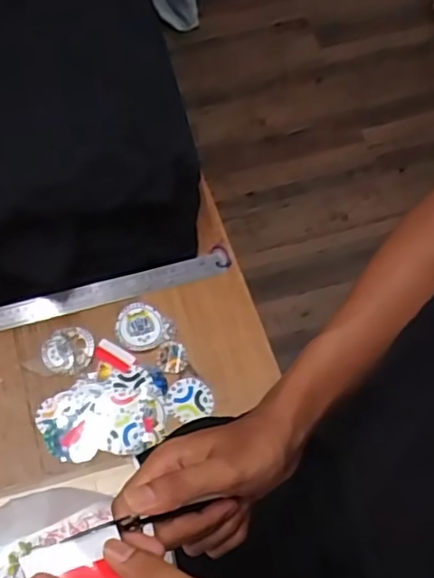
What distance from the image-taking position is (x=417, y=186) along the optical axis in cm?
195.0

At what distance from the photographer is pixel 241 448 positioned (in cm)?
38.9

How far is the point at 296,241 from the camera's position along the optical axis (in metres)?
1.82

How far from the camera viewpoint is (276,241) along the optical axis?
71.44 inches

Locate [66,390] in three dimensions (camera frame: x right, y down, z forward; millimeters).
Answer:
(-182, 125, 748)

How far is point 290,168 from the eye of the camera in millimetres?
1960

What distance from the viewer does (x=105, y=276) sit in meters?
0.80

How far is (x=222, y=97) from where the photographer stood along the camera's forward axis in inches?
80.41

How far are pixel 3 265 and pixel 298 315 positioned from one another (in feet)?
3.60

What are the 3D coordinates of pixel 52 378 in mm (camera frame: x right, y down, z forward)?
(-201, 112, 756)

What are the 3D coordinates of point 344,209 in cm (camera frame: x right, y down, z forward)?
(34.8, -20.5, 189.6)

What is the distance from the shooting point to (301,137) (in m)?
2.03

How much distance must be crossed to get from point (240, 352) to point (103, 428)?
0.20 m

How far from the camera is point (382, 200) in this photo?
6.281 feet

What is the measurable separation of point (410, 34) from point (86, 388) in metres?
1.93

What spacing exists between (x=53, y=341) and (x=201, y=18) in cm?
161.7

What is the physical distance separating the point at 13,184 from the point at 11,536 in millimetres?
370
